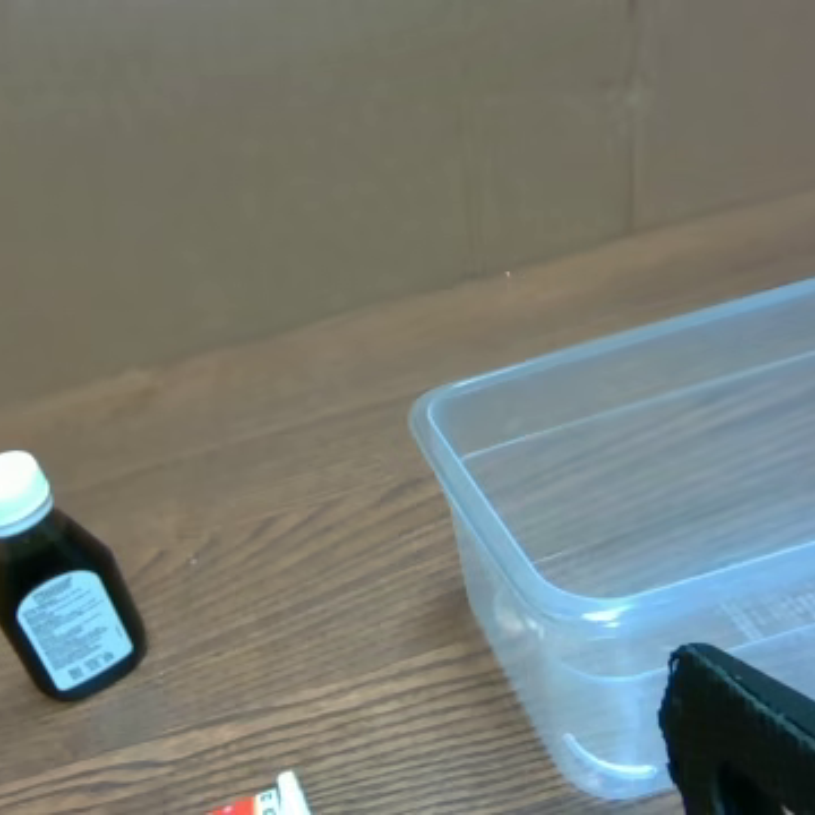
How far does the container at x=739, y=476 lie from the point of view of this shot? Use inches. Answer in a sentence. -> Its depth is about 13.7 inches.
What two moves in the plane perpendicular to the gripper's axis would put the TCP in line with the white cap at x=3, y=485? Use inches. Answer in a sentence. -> Aligning the claw with the white cap at x=3, y=485 in the tool frame takes 4.6 inches to the left and 3.0 inches down.
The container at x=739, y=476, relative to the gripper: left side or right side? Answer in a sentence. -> It's right for the container at x=739, y=476.
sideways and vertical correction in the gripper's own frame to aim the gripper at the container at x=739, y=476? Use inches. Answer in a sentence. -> It's 8.0 inches to the right and 4.3 inches down in the gripper's frame.
